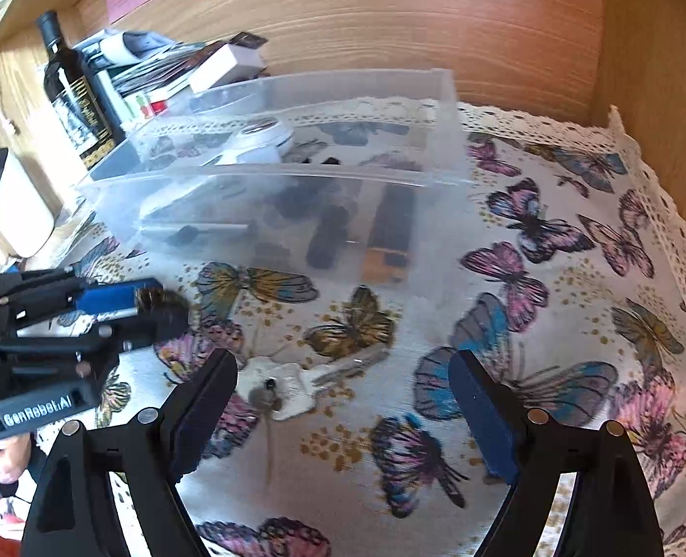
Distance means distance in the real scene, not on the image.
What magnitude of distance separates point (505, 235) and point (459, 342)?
0.081 metres

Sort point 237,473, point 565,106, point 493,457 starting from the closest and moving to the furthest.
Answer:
point 493,457
point 237,473
point 565,106

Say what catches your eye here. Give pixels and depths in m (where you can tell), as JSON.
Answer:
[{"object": "clear box", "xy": [299, 186]}, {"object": "dark wine bottle", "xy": [75, 93]}, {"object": "key", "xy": [295, 383], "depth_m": 0.130}]

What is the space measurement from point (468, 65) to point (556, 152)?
0.489ft

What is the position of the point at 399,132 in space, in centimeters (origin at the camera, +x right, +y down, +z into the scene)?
(5.4, -13.9, 26.0)

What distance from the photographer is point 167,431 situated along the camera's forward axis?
6.1 centimetres

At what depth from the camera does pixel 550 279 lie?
144 mm

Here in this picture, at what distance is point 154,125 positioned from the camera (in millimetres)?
212

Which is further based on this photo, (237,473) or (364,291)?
(364,291)

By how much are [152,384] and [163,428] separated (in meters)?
0.093

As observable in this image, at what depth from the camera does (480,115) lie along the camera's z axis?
249mm

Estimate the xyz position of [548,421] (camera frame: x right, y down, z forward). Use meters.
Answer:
(0.057, 0.040, 0.062)

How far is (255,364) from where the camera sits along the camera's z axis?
137 mm

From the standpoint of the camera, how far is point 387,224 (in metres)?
0.118

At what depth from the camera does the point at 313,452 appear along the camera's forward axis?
0.360ft

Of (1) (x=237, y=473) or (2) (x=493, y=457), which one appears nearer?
(2) (x=493, y=457)

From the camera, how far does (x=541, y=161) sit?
8.39 inches

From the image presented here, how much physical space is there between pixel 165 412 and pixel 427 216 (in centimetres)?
10.8
